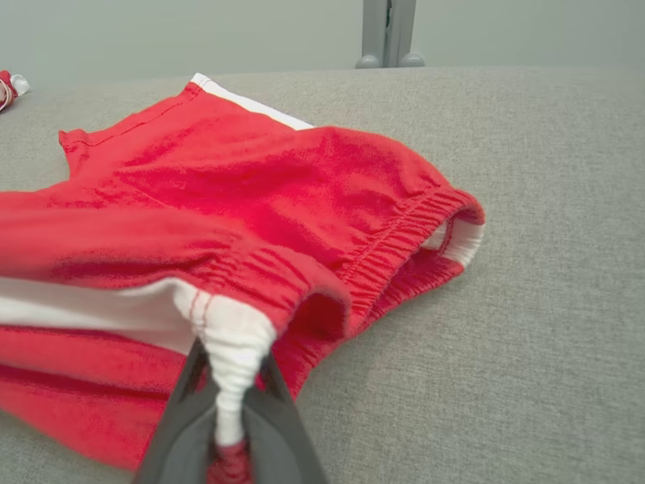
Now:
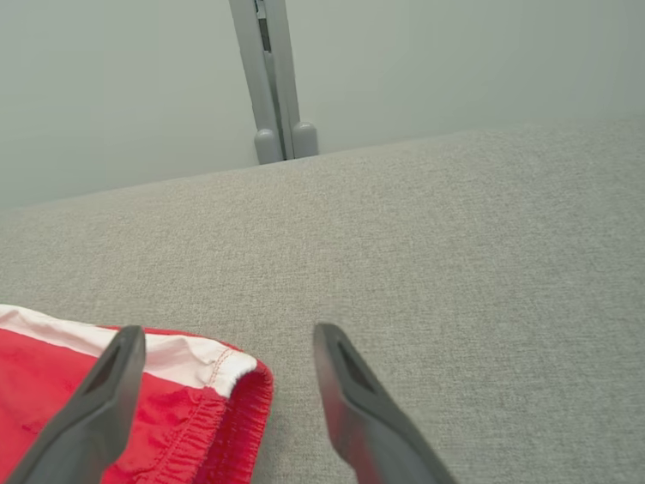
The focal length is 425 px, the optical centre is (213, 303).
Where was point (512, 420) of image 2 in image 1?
[605, 299]
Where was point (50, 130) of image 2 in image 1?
[149, 24]
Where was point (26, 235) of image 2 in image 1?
[121, 98]
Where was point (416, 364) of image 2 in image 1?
[512, 240]
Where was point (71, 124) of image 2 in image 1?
[171, 21]
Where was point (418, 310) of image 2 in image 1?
[524, 197]
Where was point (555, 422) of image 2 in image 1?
out of view
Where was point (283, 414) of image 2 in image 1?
hidden
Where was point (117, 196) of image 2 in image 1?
[215, 76]
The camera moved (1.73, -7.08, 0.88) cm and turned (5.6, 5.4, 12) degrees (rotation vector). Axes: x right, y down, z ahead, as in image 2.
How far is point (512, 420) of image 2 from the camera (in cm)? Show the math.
In image 1: (605, 299)
Lens distortion: too large to triangulate
Depth ≈ 19.0 cm
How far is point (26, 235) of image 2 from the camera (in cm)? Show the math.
In image 1: (121, 98)
Lens distortion: small
Corrected for the turn = (121, 98) rotated by (-5.6, -5.4, -12) degrees = (46, 169)
Shift in y = 169 - 235 = -66 px
Pixels from centre = 169 - 303 = -134 px
Depth = (focal length * move down - pixels from centre * move ahead) / shift = (425 * (-7.08) - (-134) * 0.88) / (-66) = (-3009 - (-117.92)) / (-66) = -2891.08 / (-66) = 43.8 cm
